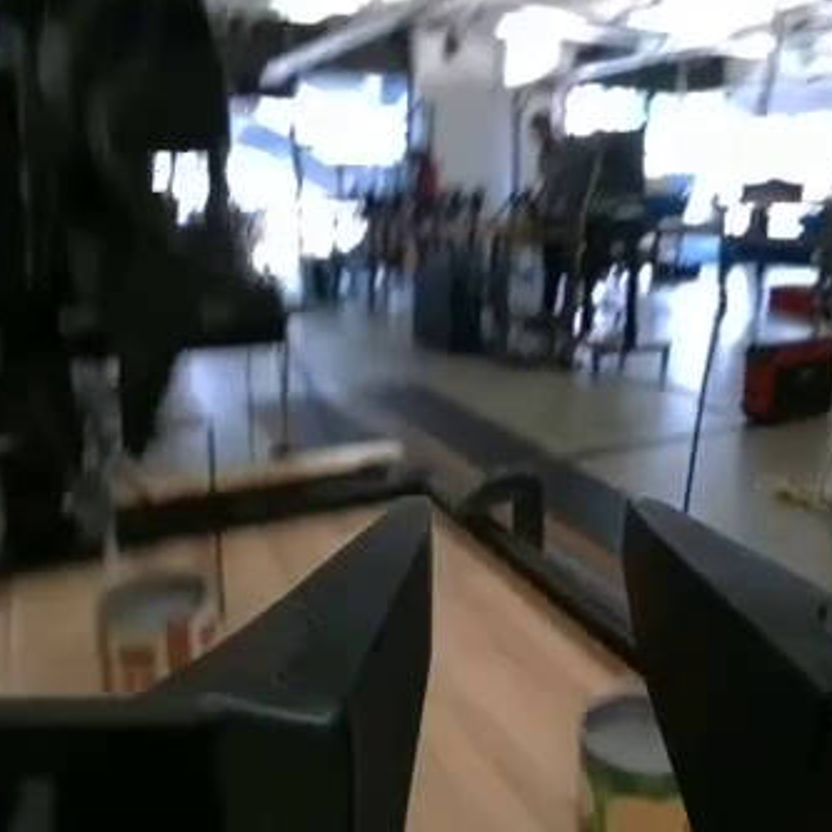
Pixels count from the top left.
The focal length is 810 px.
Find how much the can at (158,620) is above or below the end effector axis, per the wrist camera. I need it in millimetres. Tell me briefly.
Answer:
Move 212 millimetres down.
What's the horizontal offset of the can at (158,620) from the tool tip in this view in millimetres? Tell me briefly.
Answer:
It's 172 millimetres left.
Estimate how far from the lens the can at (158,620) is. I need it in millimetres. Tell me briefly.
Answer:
Looks like 429 millimetres.
